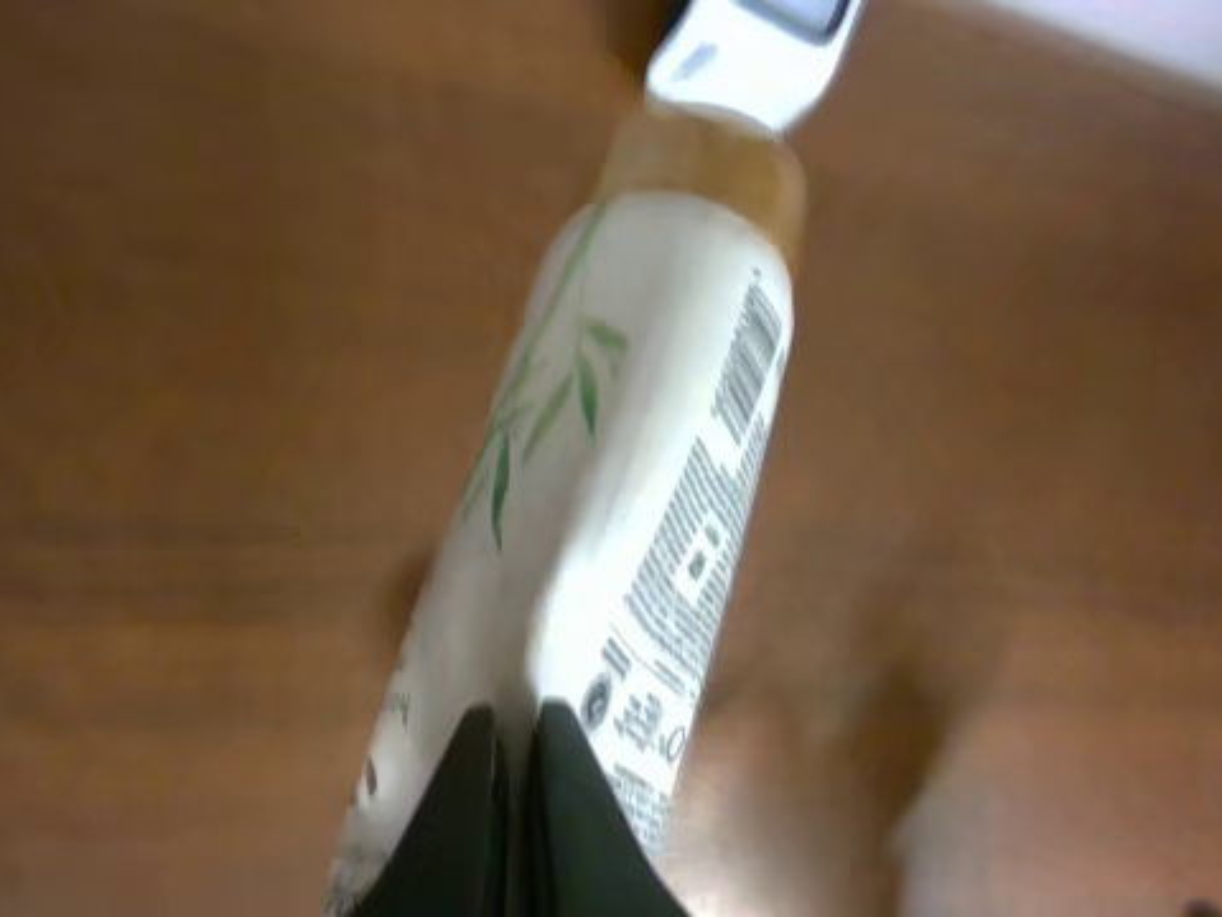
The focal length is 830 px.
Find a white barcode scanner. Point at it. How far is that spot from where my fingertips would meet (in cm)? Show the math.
Where the fingertips would meet: pixel (517, 753), depth ~ 9.5 cm
White barcode scanner: pixel (747, 59), depth ~ 42.5 cm
Forward = object depth - fingertip depth = 42.5 - 9.5 = 33.0 cm
Right of the fingertips ~ 11.5 cm
Down from the fingertips ~ -24.1 cm
Total distance = sqrt(forward**2 + right**2 + down**2) = sqrt(33.0**2 + 11.5**2 + (-24.1)**2) = 42.5 cm
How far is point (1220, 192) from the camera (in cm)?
65.2
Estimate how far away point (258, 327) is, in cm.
38.1
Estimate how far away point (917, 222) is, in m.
0.532
